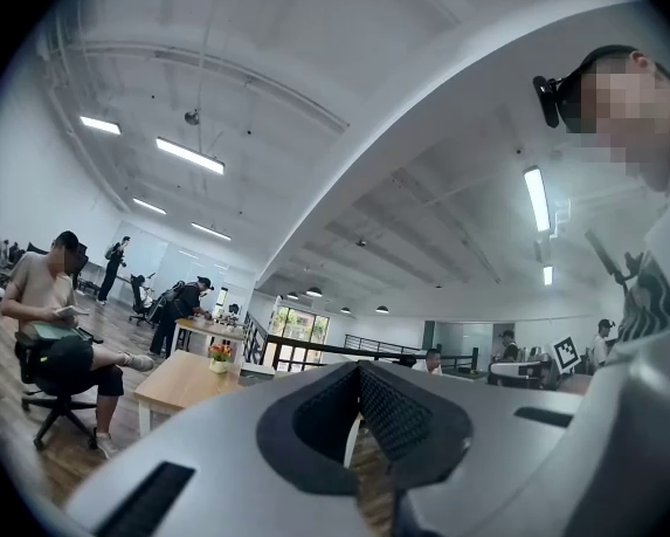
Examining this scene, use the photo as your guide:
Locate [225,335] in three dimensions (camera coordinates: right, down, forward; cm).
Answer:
(-152.4, 90.3, 215.0)

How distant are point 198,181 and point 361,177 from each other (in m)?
4.641

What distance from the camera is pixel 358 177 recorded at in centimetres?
102.9

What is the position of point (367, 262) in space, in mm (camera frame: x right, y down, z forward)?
(1078, -195, 5712)

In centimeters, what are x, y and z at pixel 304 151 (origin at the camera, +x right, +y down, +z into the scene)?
(-50.7, -184.5, 248.5)

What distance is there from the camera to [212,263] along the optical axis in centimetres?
509.8

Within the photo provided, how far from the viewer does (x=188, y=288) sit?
238.4cm

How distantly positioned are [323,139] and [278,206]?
7.215 ft

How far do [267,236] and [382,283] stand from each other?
15.768 ft

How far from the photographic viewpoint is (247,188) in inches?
143.42

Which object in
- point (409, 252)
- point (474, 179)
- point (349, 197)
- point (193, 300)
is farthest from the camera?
point (409, 252)

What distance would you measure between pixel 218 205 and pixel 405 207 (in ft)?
16.071

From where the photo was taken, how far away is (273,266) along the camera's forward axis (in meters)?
3.604

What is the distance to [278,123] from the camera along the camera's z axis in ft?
6.792

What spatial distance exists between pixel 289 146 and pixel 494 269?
5.440m

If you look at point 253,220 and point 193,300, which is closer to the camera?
point 193,300

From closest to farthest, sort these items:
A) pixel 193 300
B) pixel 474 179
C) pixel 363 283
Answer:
1. pixel 474 179
2. pixel 193 300
3. pixel 363 283

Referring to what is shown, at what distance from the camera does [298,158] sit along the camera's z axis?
263.6 centimetres

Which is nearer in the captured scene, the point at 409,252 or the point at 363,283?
the point at 409,252

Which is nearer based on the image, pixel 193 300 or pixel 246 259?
pixel 193 300

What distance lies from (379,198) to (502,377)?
3.220 m

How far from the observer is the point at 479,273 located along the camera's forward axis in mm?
4309

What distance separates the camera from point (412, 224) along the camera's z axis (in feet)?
11.164
